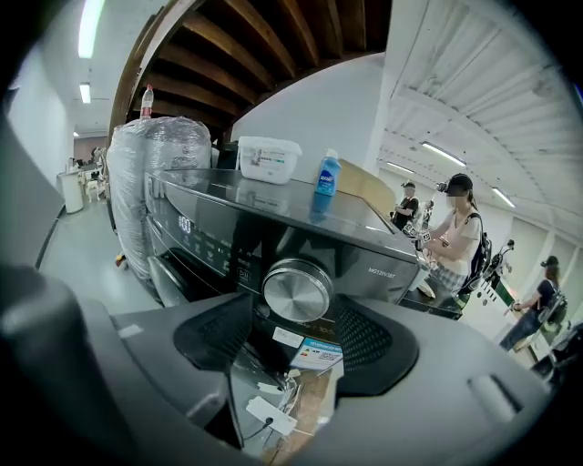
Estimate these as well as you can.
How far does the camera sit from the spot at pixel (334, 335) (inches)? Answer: 5.2in, roughly.
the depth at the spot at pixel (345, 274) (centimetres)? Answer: Estimated at 11.2cm.
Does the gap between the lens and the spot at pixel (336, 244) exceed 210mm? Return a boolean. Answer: false
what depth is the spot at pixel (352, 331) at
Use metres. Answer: 0.063m, roughly.
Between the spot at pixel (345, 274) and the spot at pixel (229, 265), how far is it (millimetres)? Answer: My estimate is 126mm.
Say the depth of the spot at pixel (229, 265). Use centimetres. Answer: 15.0cm, roughly.
